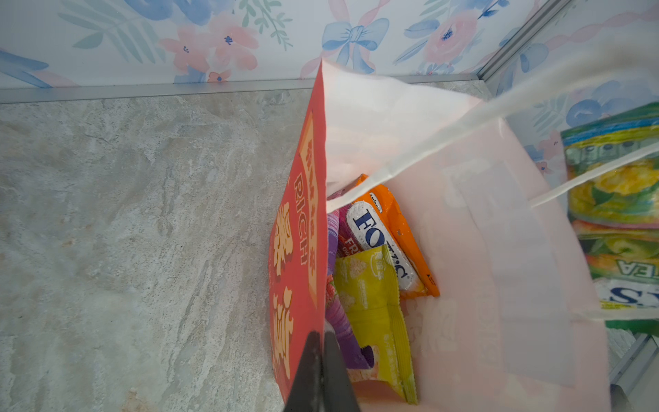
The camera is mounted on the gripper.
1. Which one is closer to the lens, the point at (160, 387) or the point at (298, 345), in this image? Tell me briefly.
The point at (298, 345), by the look of it.
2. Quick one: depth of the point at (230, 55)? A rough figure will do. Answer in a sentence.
I'd estimate 40 cm.
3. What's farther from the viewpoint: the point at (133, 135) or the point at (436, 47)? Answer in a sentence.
My answer is the point at (436, 47).
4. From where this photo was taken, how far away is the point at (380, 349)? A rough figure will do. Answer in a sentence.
The point at (380, 349) sits about 21 cm away.
